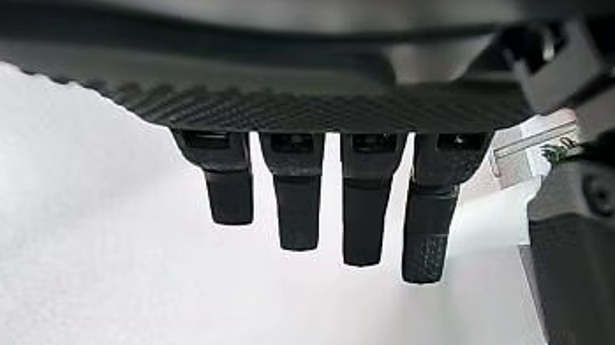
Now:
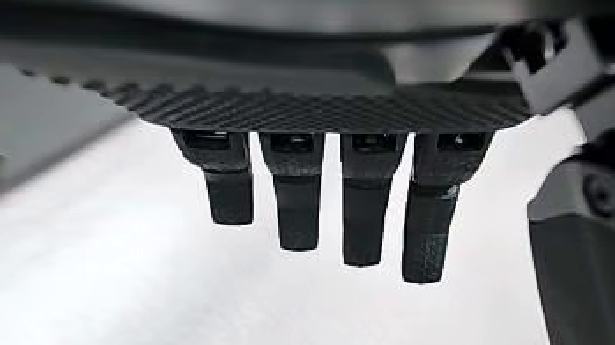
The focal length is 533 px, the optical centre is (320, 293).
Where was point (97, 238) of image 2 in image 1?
out of view
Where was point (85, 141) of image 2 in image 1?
out of view
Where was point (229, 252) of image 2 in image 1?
out of view
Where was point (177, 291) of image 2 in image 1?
out of view
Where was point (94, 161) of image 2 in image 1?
out of view
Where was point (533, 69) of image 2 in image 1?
on the gripper
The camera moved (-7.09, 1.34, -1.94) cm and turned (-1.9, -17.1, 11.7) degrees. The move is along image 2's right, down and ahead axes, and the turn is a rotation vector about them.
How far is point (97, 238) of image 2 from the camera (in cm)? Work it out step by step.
Match in image 1: out of view, so can't triangulate
Estimated depth ≈ 59.5 cm
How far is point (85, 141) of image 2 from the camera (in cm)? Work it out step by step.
Match in image 1: out of view, so can't triangulate
Estimated depth ≈ 58.0 cm
